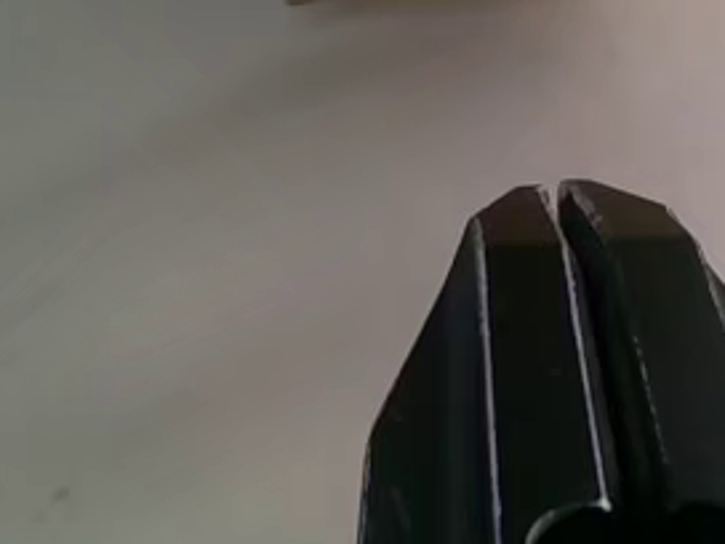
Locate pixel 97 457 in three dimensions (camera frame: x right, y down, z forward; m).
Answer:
(-0.034, 0.023, 0.139)

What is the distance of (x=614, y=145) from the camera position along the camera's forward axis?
0.164 meters

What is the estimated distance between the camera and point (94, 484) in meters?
0.138

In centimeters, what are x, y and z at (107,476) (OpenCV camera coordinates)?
(-3.2, 2.5, 13.8)

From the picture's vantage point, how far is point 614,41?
0.561ft

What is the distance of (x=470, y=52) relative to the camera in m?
0.168

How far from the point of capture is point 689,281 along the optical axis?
0.240 feet

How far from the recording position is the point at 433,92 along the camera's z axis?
0.165 meters

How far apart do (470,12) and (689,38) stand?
3.8cm

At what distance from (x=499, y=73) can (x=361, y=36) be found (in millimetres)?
23

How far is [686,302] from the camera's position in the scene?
0.071 meters

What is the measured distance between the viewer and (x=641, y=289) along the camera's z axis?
0.236 feet

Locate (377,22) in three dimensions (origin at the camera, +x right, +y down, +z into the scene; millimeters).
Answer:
(2, -41, 169)

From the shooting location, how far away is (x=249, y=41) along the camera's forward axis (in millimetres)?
165
